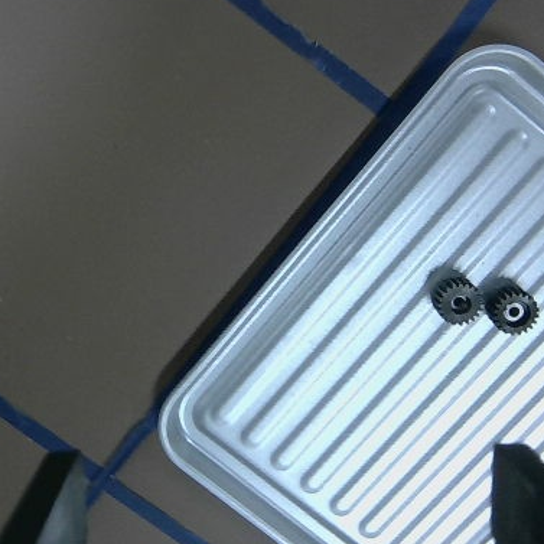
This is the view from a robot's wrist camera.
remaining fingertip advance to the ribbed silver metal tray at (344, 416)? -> 17.3 centimetres
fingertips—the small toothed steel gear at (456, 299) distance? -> 18.6 centimetres
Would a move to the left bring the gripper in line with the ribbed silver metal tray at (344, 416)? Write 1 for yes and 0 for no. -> 0
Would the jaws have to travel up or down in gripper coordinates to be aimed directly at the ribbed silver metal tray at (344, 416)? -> down
